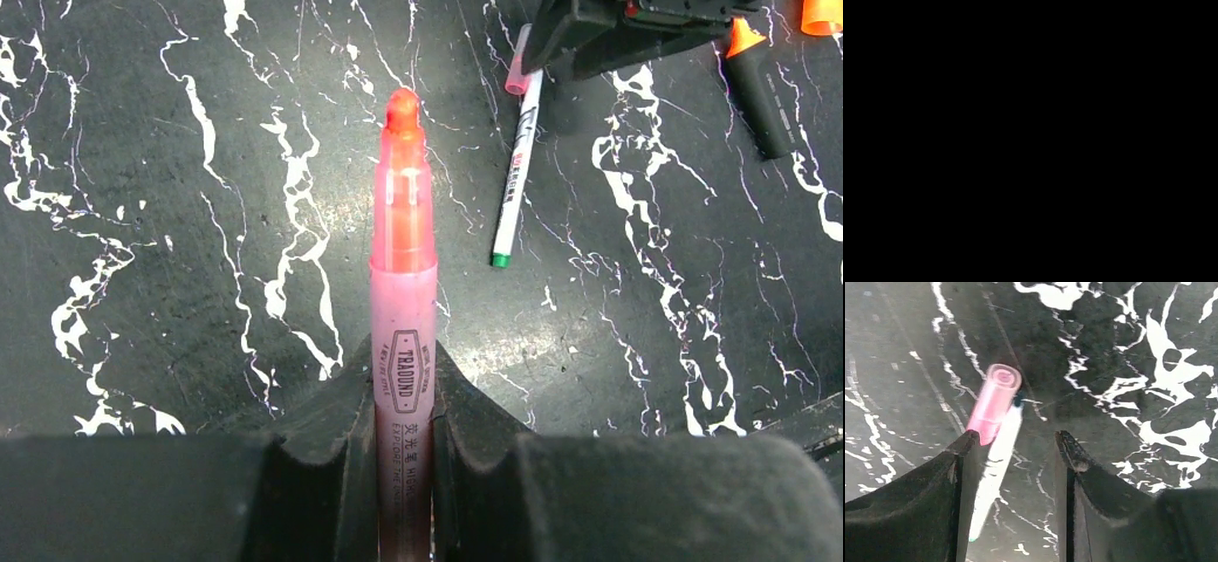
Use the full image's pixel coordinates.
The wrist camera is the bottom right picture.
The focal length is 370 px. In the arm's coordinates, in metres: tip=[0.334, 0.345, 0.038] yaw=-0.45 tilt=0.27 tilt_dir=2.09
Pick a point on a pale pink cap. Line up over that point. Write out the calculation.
Pale pink cap: pixel (994, 404)
Going straight down, the gripper lands at: (1020, 420)
Gap right in the image ~ -0.009 m
Gap up in the image ~ 0.014 m
Image right, in the arm's axes = (cos(yaw), sin(yaw)) = (cos(-0.45), sin(-0.45)) = (0.900, -0.435)
Image up, in the arm's axes = (-sin(yaw), cos(yaw)) = (0.435, 0.900)
Move = gap right * image right + gap up * image up = -0.009 * (0.900, -0.435) + 0.014 * (0.435, 0.900) = (-0.002, 0.017) m
Target = tip + move = (0.334, 0.345) + (-0.002, 0.017) = (0.332, 0.362) m
Distance to move = sqrt((-0.002)**2 + 0.017**2) = 0.017 m
Already lined up (within 0.02 m)? 0.017 < 0.02, so yes
